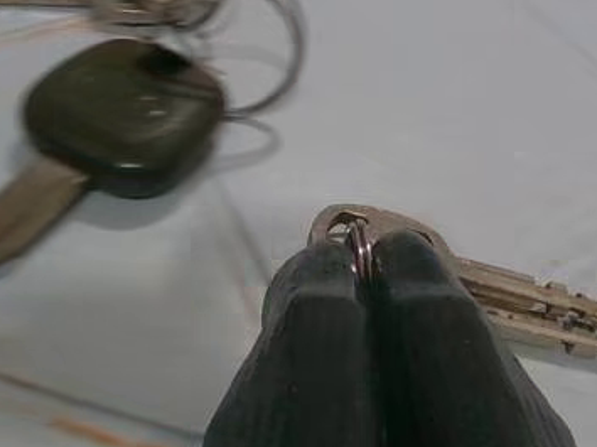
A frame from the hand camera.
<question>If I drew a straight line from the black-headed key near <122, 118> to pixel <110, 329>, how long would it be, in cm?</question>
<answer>~3.7 cm.</answer>
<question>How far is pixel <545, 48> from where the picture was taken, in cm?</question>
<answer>~16.7 cm.</answer>
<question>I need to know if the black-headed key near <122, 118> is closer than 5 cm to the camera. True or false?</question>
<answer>False.</answer>
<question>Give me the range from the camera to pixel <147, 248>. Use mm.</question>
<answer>~110 mm.</answer>
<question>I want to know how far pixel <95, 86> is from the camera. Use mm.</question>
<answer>~121 mm.</answer>
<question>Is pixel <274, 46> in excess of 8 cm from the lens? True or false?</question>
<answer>True.</answer>
